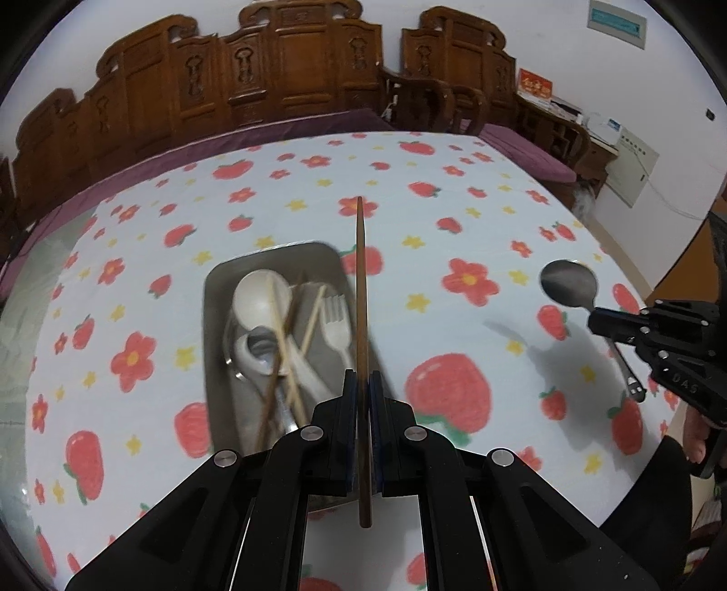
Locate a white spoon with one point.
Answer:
(261,296)

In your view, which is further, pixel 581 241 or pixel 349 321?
pixel 581 241

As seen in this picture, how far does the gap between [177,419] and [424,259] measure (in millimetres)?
307

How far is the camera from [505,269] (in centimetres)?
31.9

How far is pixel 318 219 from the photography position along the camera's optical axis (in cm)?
35.1

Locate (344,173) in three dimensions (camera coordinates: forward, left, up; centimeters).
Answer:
(43.1, 3.2, 22.8)

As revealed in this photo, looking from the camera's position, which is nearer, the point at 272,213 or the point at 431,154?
the point at 272,213

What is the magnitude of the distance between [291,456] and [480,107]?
3.081ft

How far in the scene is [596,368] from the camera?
0.240 meters

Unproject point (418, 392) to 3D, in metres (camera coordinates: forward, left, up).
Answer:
(0.225, -0.046, -0.070)

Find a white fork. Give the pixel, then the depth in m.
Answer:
(336,323), 0.249 m

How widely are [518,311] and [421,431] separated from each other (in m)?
0.259

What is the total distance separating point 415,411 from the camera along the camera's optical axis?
0.215 m

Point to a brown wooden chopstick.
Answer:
[360,273]

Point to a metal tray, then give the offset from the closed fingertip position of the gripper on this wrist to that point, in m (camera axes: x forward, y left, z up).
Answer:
(214, 328), offset (0.078, 0.123, 0.019)

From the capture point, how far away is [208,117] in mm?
829

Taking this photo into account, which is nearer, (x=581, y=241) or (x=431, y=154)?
(x=581, y=241)

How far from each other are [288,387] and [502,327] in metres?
0.218

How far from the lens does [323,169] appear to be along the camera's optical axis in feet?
1.436

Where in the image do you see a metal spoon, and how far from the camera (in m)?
(568,282), 0.158 m

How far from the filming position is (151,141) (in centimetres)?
78.0

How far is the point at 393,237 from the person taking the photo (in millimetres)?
337
